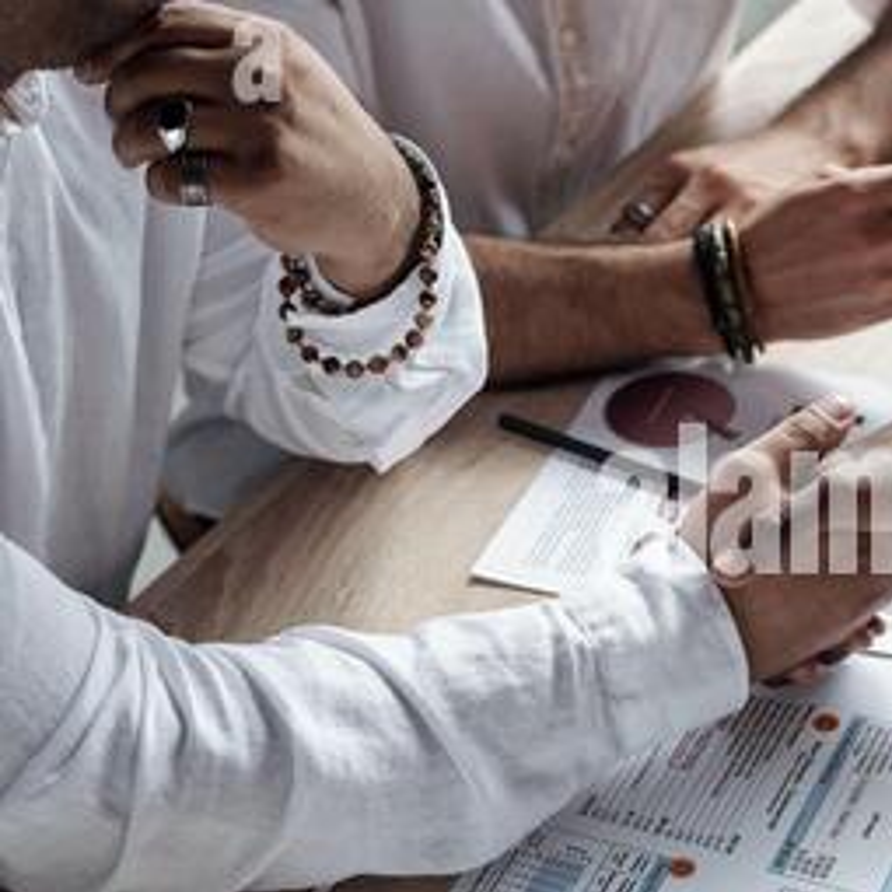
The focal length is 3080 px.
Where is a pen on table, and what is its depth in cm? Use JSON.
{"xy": [592, 452], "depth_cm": 127.8}
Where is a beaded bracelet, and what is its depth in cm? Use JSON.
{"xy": [418, 264], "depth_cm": 124.0}
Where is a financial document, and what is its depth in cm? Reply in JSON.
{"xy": [736, 879], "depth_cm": 110.0}
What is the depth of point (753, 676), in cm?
116.4
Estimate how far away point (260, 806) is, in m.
1.093
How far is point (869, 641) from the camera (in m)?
1.186
